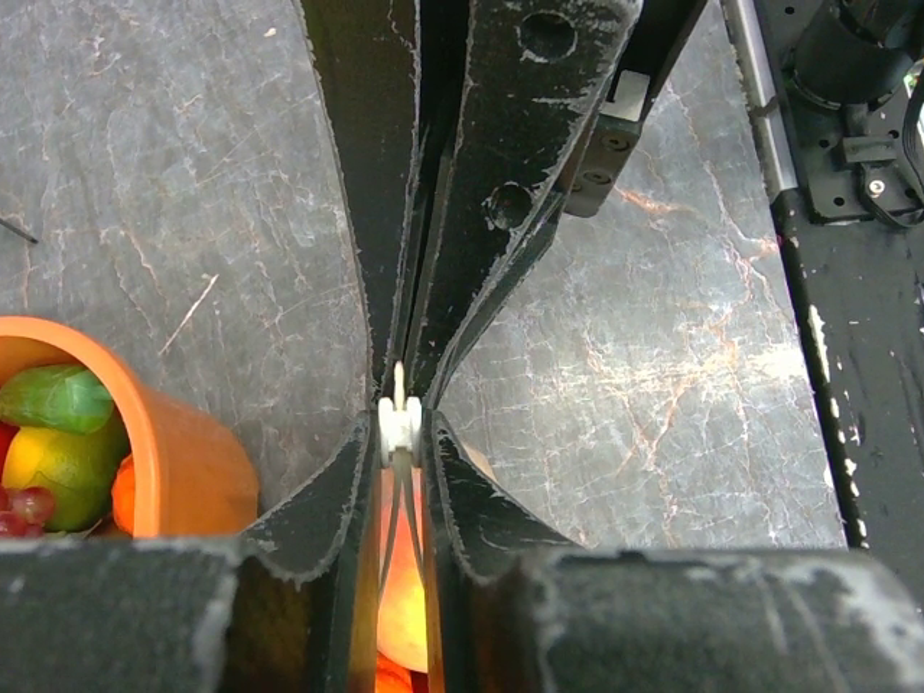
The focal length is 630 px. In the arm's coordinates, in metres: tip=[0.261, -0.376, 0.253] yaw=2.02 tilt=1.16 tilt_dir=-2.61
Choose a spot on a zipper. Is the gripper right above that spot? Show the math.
Zipper: at (400, 429)
Where the gripper would land: (481, 482)
Error right in the picture: about 0.002 m
Error up in the picture: about -0.002 m
Picture right, in the arm's axes = (cos(yaw), sin(yaw)) = (cos(2.02), sin(2.02)) = (-0.434, 0.901)
Picture up, in the arm's axes = (-sin(yaw), cos(yaw)) = (-0.901, -0.434)
Move = error right * picture right + error up * picture up = 0.002 * (-0.434, 0.901) + (-0.002) * (-0.901, -0.434) = (0.001, 0.003) m
Goal = tip + move = (0.261, -0.376) + (0.001, 0.003) = (0.262, -0.373) m
Distance to move = sqrt(0.001^2 + 0.003^2) = 0.003 m
Lined up (within 0.02 m)? 0.003 < 0.02, so yes
